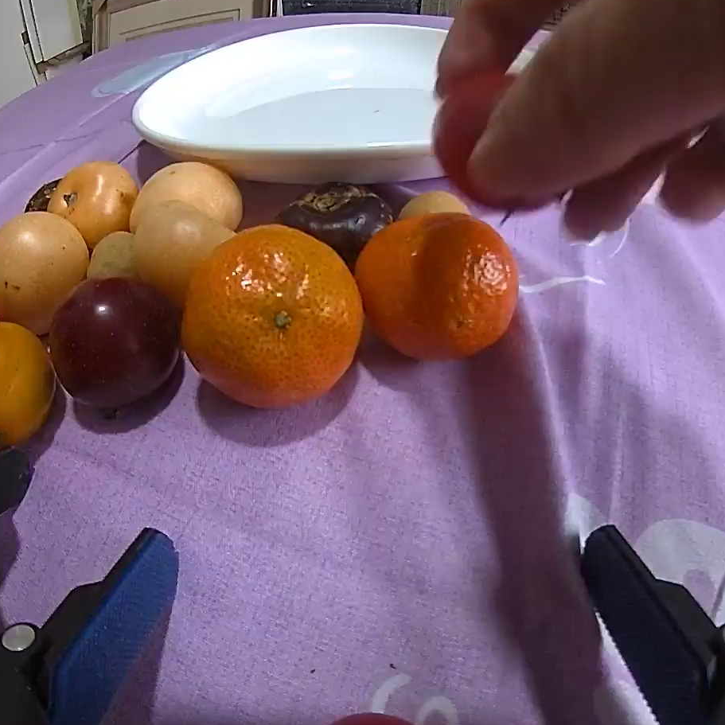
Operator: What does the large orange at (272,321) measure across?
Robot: 1.8 inches
